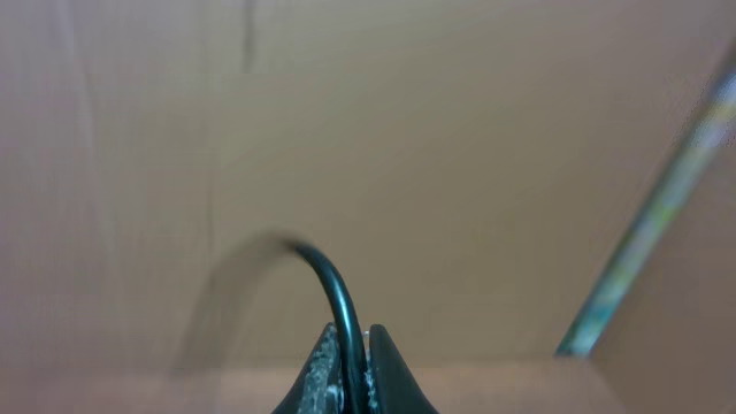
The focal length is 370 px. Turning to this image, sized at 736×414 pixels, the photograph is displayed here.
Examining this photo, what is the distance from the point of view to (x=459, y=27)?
422 mm

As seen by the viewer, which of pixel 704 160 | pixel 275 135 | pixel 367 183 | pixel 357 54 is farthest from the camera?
pixel 704 160

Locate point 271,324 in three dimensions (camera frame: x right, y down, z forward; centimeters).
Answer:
(-15.9, 20.5, 63.8)

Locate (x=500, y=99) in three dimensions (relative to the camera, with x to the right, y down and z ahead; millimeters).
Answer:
(175, -136, 478)

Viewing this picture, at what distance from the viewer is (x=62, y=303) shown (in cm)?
56.1

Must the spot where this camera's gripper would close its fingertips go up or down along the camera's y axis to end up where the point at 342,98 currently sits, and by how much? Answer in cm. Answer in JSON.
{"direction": "up", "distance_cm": 16.6}

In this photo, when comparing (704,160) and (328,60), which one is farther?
(704,160)

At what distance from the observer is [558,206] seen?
582 mm

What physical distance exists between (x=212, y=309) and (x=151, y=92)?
1.143ft

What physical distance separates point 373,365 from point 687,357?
2.551ft

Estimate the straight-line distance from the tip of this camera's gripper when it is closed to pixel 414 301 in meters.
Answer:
0.58

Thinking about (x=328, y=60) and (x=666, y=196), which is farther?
(x=666, y=196)

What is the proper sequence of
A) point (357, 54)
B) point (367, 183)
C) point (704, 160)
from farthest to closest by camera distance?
point (704, 160) > point (367, 183) > point (357, 54)

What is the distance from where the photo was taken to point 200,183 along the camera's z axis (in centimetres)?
49.7

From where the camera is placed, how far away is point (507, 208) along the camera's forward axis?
573 mm

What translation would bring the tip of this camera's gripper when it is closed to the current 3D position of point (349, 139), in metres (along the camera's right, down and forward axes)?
(-0.020, -0.120, 0.392)

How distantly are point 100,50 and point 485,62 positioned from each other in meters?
0.43

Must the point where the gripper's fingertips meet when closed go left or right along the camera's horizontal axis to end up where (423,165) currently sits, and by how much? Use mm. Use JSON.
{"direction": "right", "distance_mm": 82}

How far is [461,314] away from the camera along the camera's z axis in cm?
68.3

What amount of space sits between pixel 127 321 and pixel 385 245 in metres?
0.43

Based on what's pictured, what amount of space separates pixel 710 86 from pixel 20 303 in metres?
1.04

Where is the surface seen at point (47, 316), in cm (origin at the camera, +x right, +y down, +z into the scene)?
(-49.0, 17.2, 57.0)

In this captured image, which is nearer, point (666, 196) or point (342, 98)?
point (342, 98)

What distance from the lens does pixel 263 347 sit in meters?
0.66

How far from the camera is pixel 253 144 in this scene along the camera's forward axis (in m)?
0.48

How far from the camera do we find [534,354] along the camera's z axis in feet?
2.41

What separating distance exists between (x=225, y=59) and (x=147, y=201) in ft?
0.74
